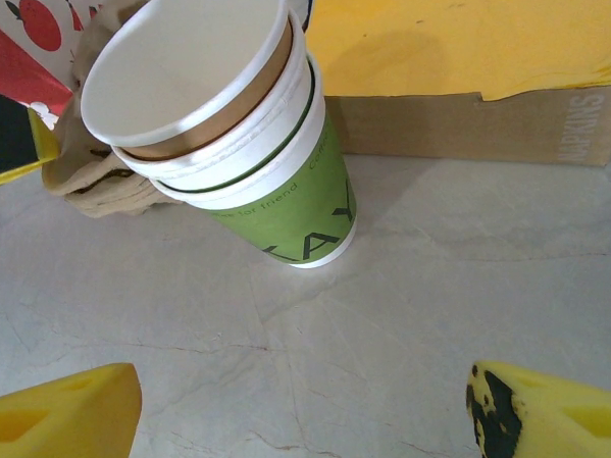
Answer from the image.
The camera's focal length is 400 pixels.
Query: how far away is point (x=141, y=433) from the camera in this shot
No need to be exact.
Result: Around 24 centimeters.
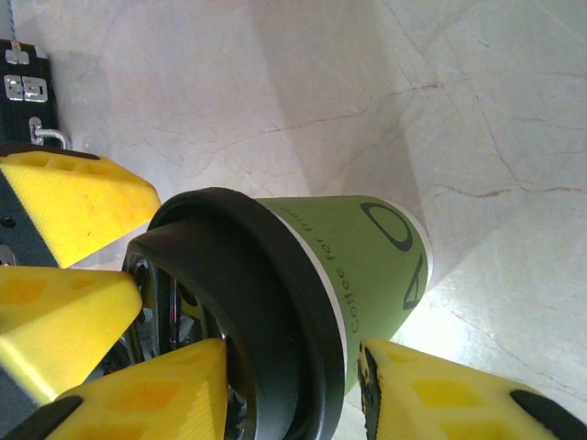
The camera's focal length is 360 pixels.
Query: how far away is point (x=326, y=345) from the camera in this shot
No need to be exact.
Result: Around 8 centimeters.
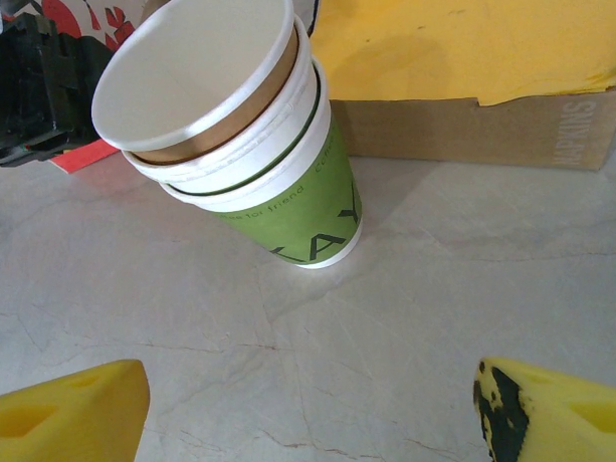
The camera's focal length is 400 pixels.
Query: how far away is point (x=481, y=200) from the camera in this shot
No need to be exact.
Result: Around 23 centimeters.
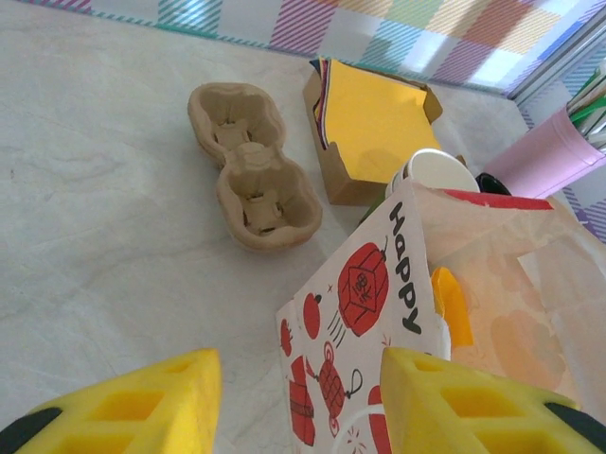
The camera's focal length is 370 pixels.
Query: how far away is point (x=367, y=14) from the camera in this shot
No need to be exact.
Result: Around 61 centimeters.
